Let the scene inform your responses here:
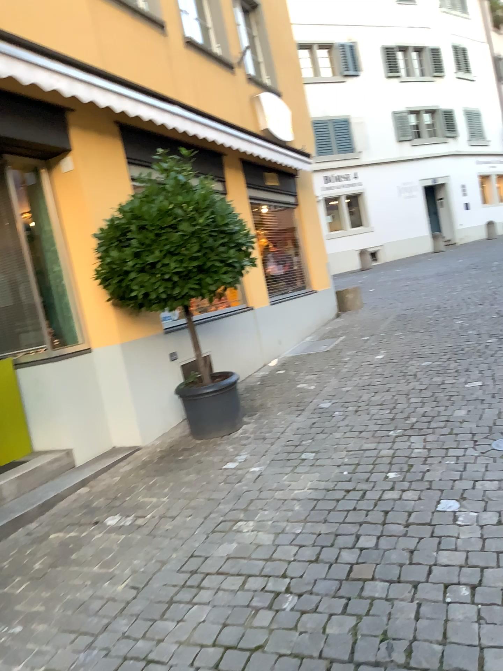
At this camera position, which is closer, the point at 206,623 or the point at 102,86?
the point at 206,623

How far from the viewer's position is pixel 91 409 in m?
4.68

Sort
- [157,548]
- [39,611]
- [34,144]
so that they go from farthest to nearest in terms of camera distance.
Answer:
[34,144], [157,548], [39,611]

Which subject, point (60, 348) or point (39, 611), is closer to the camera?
point (39, 611)

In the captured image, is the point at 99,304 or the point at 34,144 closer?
the point at 34,144

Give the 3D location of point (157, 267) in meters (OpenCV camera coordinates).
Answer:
(-0.68, -0.44, 4.09)

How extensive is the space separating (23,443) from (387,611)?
3474mm

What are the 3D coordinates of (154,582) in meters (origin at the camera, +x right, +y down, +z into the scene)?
(-0.45, 1.19, 2.62)

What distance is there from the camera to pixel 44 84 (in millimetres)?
3982

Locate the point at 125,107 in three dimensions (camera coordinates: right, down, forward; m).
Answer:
(-1.08, -1.91, 4.84)

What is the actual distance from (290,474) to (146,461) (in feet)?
4.42

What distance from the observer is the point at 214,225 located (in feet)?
14.1

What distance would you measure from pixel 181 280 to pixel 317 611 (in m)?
2.60

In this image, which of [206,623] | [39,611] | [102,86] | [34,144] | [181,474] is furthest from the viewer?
[102,86]

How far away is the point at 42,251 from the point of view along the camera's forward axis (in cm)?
459

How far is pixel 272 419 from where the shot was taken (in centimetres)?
478

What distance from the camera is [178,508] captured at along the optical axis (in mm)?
3389

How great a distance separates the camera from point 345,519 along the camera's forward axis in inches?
111

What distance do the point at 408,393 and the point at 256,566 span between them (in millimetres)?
2491

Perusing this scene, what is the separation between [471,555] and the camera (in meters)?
2.28

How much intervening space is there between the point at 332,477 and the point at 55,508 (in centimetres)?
185

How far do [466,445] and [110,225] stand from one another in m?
3.01

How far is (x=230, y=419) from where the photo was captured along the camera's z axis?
470 centimetres
